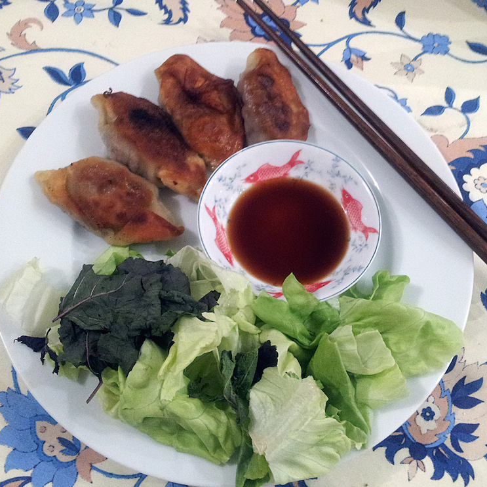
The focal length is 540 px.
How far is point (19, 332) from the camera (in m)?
0.253
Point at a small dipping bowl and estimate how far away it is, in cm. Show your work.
Location: (277, 174)
Edges: (202, 191), (379, 232)
Size in the image = √((379 - 202)² + (232 - 191)²) = 182 px
Physical size ≈ 9.6 cm
Distance from the camera = focal length × physical size / size in the image = 540 × 9.6 / 182 = 28.5 cm
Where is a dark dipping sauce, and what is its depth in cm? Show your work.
Location: (288, 231)
Edges: (227, 223), (348, 238)
Size in the image = √((348 - 227)² + (238 - 223)²) = 122 px
Physical size ≈ 6.5 cm
Distance from the camera = focal length × physical size / size in the image = 540 × 6.5 / 122 = 28.8 cm
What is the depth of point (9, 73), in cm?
33.7
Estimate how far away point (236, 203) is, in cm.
29.6
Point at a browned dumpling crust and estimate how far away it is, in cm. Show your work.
Location: (109, 201)
Edges: (38, 171), (181, 233)
Size in the image = √((181 - 38)² + (233 - 171)²) = 156 px
Physical size ≈ 8.0 cm
Distance from the camera = focal length × physical size / size in the image = 540 × 8.0 / 156 = 27.7 cm
